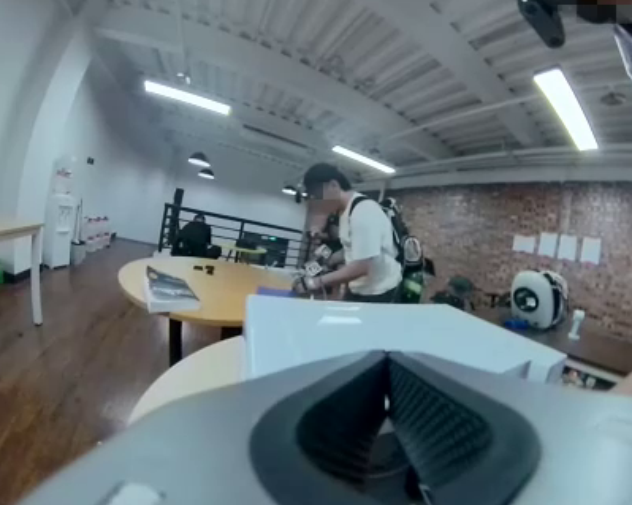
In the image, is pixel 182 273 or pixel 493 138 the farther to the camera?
pixel 493 138

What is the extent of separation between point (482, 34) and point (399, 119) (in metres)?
1.770

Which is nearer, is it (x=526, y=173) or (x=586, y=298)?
(x=586, y=298)

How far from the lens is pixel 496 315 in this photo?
127.7 cm

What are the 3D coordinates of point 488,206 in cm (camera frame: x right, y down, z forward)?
(251.1, -67.2, 286.4)

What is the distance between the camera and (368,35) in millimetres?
1674

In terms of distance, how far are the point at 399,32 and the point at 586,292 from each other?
3323 mm

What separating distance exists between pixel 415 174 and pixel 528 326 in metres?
3.947

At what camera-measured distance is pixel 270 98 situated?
3455 millimetres

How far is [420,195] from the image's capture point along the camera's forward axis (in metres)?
4.201

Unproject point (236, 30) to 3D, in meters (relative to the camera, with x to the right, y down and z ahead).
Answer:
(-0.994, -2.292, 1.994)

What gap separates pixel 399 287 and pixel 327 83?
8.399 ft

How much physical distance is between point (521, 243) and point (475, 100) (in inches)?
76.06

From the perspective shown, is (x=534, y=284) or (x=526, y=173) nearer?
(x=534, y=284)

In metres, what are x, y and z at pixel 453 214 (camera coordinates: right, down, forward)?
(2.246, -0.624, 3.450)

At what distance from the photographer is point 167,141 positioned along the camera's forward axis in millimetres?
4294

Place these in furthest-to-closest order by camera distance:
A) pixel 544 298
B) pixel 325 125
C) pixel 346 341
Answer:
pixel 325 125
pixel 544 298
pixel 346 341

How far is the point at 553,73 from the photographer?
72.6cm

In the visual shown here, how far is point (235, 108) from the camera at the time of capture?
384.0 cm

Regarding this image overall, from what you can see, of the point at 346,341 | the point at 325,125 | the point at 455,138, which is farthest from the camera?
the point at 325,125

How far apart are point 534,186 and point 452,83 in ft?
5.834

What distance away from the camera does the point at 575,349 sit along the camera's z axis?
715mm

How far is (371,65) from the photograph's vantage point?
2087 mm
